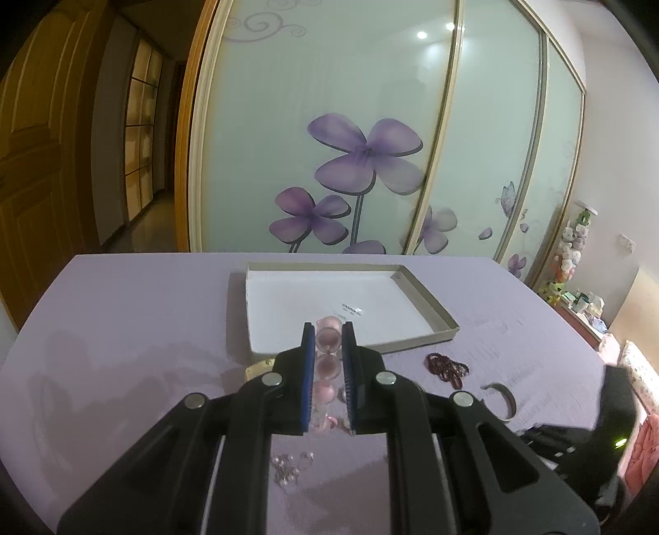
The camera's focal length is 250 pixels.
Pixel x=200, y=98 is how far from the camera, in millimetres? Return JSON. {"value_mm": 516}
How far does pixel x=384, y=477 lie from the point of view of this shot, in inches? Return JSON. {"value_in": 6.6}
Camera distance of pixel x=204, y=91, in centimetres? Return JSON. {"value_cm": 50.9}
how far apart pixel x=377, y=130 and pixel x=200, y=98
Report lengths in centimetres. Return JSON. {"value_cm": 56.1}
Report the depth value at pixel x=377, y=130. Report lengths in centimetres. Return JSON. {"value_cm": 73.8}
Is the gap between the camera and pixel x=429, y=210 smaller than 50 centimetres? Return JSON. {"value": false}
